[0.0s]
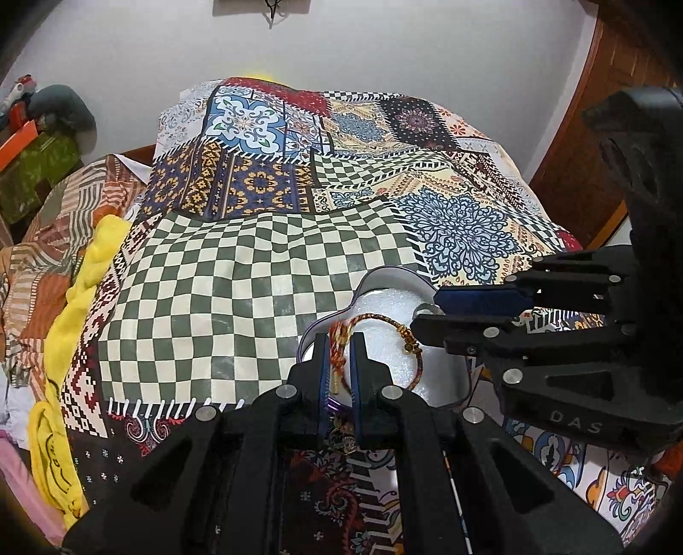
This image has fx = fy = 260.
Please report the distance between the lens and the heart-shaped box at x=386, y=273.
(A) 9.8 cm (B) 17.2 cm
B
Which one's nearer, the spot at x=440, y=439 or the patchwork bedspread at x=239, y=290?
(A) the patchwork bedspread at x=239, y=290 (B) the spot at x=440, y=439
B
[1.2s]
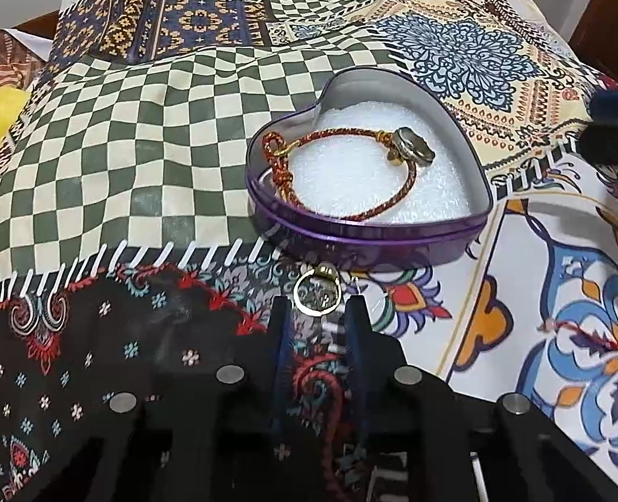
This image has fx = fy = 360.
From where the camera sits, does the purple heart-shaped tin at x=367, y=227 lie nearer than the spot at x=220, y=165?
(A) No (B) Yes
B
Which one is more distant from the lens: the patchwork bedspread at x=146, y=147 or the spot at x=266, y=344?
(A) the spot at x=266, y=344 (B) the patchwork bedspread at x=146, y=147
B
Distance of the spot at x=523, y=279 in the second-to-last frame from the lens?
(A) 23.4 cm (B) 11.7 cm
B
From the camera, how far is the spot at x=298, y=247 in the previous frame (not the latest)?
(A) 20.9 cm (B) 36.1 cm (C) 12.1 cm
A
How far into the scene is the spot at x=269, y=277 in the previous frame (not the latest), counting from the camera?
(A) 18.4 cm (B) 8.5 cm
A
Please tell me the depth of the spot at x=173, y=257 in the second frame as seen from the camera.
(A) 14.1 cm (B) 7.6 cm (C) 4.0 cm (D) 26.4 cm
A
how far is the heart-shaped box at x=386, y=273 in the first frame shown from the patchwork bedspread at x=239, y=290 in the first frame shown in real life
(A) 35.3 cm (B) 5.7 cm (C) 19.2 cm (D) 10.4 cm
D
